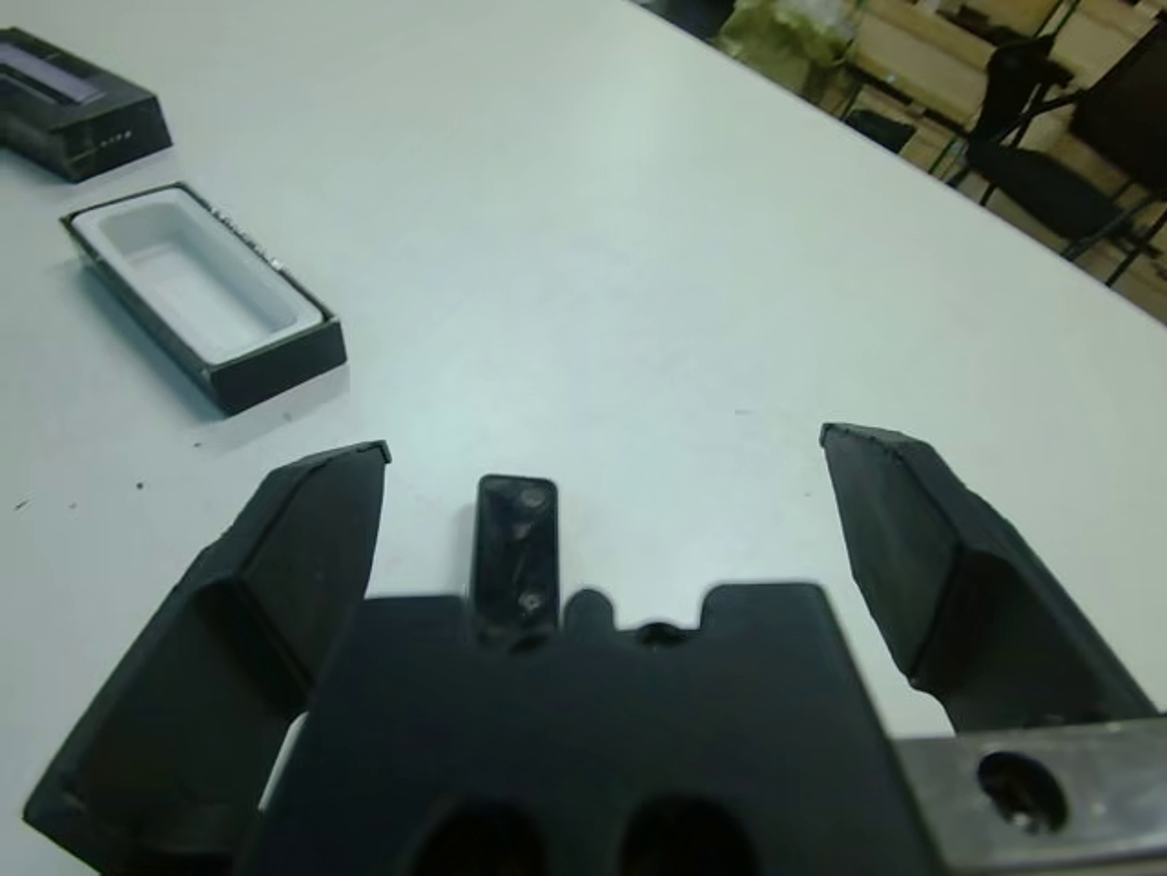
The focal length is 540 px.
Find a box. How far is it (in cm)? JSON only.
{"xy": [232, 318], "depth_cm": 21.5}
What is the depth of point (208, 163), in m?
0.271
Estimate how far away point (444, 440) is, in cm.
21.0
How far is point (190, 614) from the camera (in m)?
0.068
